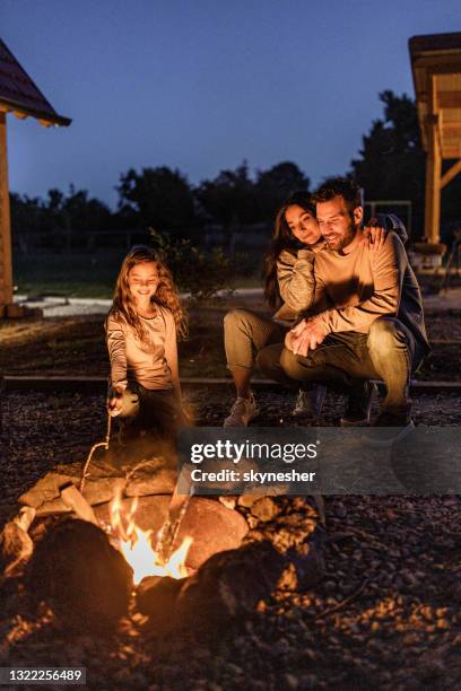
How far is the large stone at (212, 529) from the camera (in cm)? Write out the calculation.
Opposite edges: (196, 497), (196, 569)
Real span ~ 25.7 cm
Span in pixels = 569 - 497 = 72 px
Focal length ~ 750 px
Distance = focal length * real span / span in pixels = 750 * 25.7 / 72 = 267.7 cm
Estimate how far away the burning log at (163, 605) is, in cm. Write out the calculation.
Opposite edges: (135, 597), (179, 597)
Real span ~ 13.7 cm
Span in pixels = 179 - 135 = 44 px
Distance = focal length * real span / span in pixels = 750 * 13.7 / 44 = 233.5 cm
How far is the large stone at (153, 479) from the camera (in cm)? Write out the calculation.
Opposite edges: (125, 476), (177, 476)
Real span ~ 19.8 cm
Span in pixels = 177 - 125 = 52 px
Distance = focal length * real span / span in pixels = 750 * 19.8 / 52 = 285.6 cm
